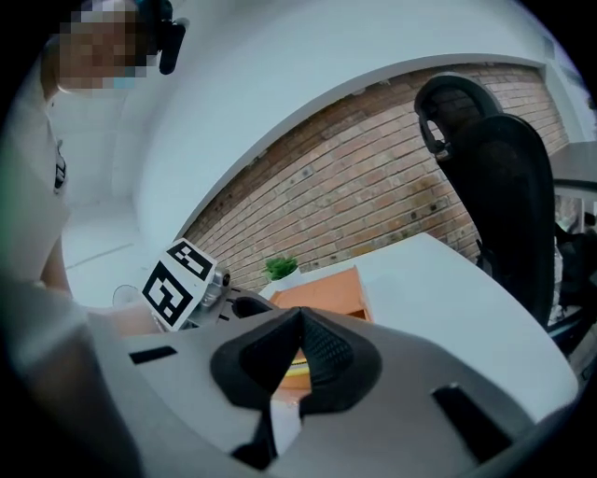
Depth estimate for the spot at [174, 187], please. I need it in cm.
98.9 cm.

The spot at [382, 130] — depth? I need it in cm.
50.7 cm.

What's the range from the camera to the spot at [341, 212]? I need it in cm.
68.3 cm.

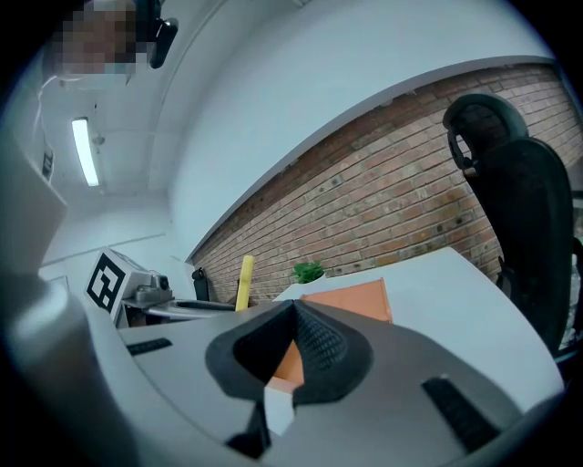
Depth estimate for the spot at [319, 213], please. I need it in cm.
79.5 cm.

The spot at [249, 183] — depth? I need it in cm.
89.3 cm.

What's the range from the camera to the spot at [270, 165]? I need it in cm.
76.7 cm.

